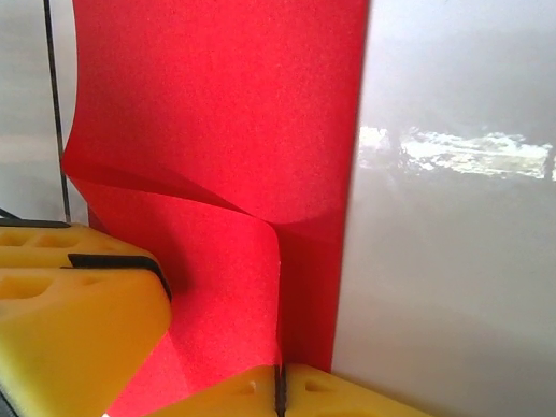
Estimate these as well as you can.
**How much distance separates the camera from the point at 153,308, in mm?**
100 mm

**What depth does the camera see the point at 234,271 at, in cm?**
9.7 cm

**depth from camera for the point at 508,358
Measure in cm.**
6.3 cm

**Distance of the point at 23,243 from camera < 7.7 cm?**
no

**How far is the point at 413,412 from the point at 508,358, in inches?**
0.7 in

